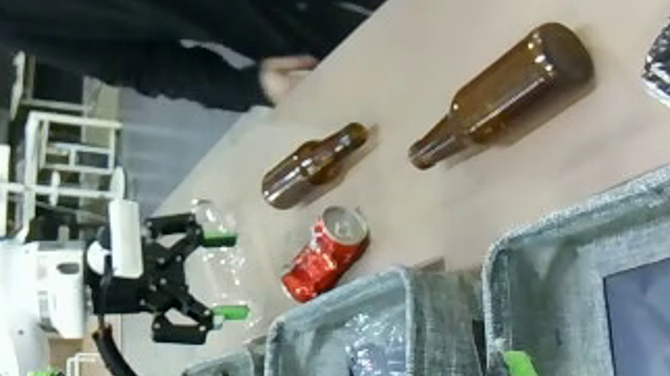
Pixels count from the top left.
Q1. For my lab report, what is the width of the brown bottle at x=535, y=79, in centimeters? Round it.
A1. 5

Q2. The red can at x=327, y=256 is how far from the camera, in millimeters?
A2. 806

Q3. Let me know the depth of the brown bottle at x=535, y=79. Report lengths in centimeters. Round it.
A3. 51

